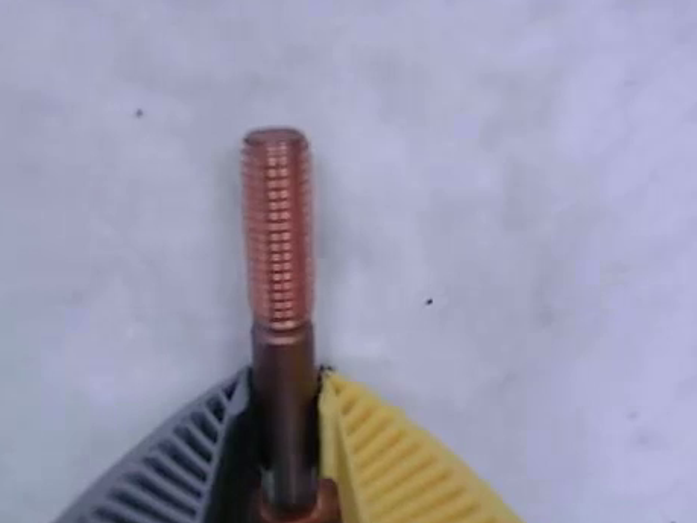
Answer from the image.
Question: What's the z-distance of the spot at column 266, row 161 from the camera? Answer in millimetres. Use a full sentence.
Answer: Relative to the camera, the spot at column 266, row 161 sits at a depth of 100 millimetres.

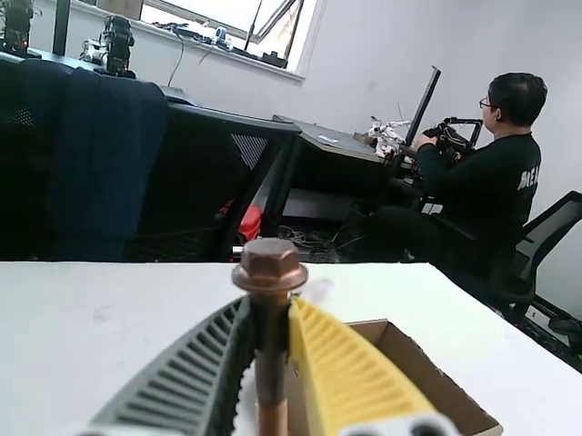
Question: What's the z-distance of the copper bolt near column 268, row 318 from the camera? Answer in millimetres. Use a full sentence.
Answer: Relative to the camera, the copper bolt near column 268, row 318 sits at a depth of 122 millimetres.

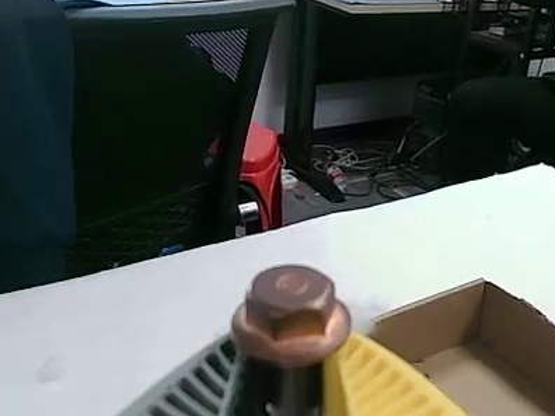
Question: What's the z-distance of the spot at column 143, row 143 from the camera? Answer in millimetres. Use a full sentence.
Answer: Relative to the camera, the spot at column 143, row 143 sits at a depth of 710 millimetres.

